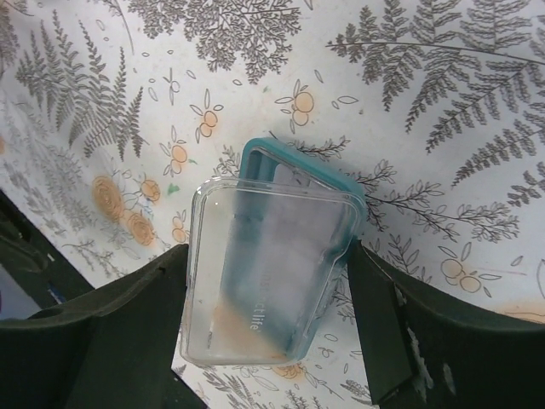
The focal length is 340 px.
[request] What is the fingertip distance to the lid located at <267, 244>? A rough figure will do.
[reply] The lid located at <267, 244> is 2 centimetres away.
